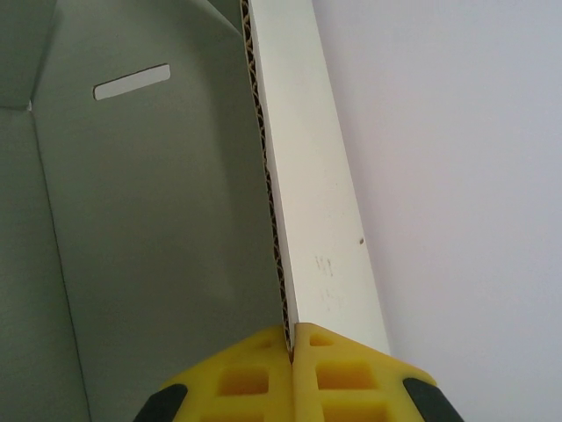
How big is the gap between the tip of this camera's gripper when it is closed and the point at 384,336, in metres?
0.464

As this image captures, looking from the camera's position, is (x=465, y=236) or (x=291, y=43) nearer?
(x=291, y=43)

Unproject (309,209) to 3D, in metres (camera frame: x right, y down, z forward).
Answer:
(0.027, -0.001, 0.353)

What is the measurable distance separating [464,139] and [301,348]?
378 millimetres

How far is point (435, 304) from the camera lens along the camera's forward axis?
45.8 cm

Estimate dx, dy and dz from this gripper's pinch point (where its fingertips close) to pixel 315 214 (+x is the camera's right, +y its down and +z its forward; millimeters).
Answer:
(34, -32, 271)

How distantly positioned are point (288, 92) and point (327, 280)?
199 mm

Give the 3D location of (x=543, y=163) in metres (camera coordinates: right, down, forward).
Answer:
(0.271, -0.048, 0.352)

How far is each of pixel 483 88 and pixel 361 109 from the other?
0.430 feet

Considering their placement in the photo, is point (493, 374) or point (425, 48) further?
point (493, 374)

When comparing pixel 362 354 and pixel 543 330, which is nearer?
pixel 362 354

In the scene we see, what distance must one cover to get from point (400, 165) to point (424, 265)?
13.7 centimetres

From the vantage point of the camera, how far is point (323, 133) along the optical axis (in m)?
0.400

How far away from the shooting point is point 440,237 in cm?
42.6

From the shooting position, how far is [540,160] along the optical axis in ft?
1.155

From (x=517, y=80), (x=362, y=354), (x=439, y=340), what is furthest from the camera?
(x=439, y=340)

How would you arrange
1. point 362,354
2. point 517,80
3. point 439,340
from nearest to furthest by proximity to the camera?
point 362,354
point 517,80
point 439,340

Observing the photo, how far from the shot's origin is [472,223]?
0.403m

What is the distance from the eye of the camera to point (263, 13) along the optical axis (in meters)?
0.312

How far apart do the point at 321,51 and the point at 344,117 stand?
0.277 feet

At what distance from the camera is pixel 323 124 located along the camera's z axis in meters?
0.404

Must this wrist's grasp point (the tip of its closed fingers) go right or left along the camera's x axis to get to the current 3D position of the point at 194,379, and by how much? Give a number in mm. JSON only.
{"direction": "left", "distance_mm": 18}

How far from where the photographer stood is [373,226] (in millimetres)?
468

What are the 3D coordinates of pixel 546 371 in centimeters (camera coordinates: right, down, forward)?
(32.5, 19.8, 41.8)

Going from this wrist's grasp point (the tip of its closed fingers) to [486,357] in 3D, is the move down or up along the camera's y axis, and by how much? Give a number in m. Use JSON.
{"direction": "down", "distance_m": 0.158}

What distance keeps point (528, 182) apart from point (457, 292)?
159mm

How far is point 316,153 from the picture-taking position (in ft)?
1.249
